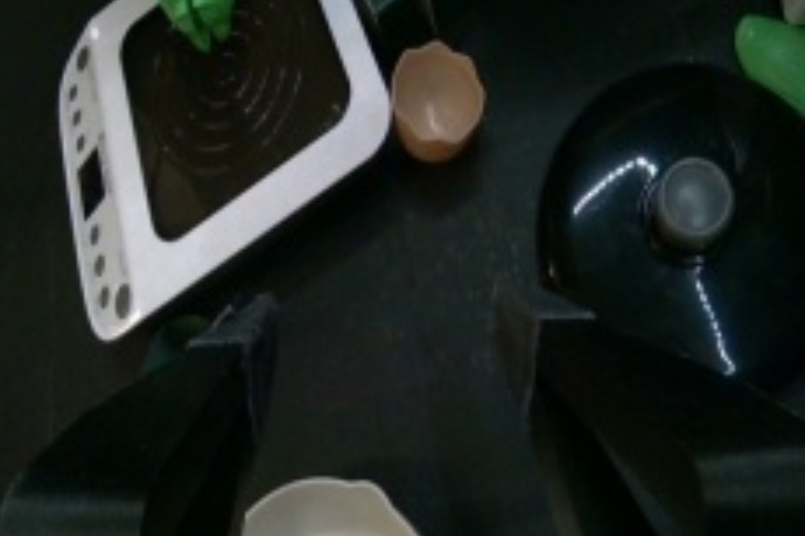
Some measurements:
Does the small brown cup stretch wider than 0.8in? (yes/no)
yes

Compute the depth of the white kitchen scale in camera coordinates. A rough figure will do.
11in

How far apart are the small brown cup at (439,99) and the black pot lid at (691,215) in real space, point to point? A rough figure will do.
4in

what is distance of the small brown cup to the camera
A rough figure will do.
10in

The black bench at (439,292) and the black pot lid: which one is nearer to the camera?
the black pot lid

